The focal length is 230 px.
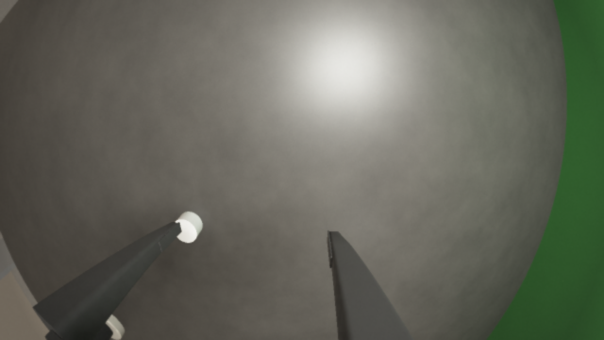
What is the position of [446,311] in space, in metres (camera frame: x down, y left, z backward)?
(0.248, -0.254, -0.290)

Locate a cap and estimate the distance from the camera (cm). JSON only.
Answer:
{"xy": [190, 227], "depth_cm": 19.9}

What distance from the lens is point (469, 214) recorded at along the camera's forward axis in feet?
0.777

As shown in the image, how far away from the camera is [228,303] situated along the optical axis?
0.821 feet

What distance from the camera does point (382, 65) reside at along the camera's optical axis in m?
0.187

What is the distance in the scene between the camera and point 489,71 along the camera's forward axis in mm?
190

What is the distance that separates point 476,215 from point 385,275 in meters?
0.146

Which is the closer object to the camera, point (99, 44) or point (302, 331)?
point (99, 44)

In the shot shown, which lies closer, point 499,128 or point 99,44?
point 99,44

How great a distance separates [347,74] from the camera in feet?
0.617

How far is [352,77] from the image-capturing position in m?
0.189

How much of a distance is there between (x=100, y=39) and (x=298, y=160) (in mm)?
271

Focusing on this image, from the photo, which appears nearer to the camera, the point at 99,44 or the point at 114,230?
the point at 99,44

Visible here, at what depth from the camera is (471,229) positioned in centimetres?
24.3

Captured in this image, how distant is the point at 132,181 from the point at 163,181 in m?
0.044

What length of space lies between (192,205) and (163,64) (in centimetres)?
14.3

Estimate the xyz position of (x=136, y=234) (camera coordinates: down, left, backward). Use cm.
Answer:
(7.9, 20.1, -21.9)

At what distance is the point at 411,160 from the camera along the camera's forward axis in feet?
0.697
